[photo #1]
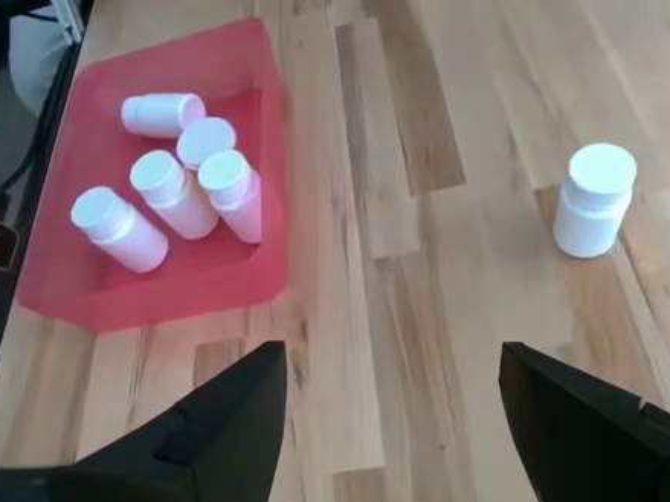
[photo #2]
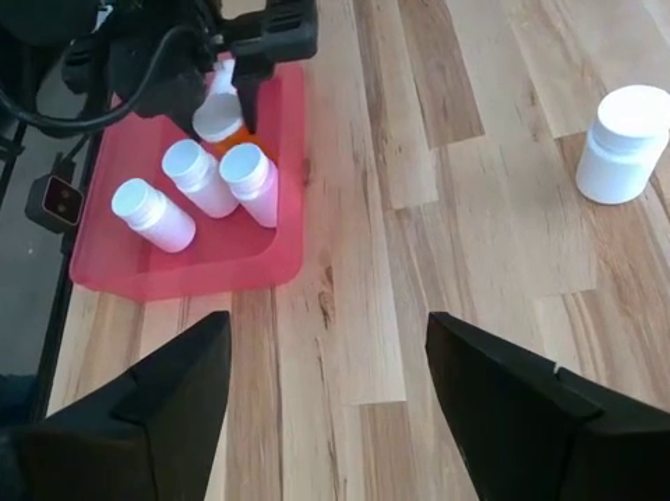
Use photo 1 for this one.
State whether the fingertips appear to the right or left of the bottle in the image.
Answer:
right
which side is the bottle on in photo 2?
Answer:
right
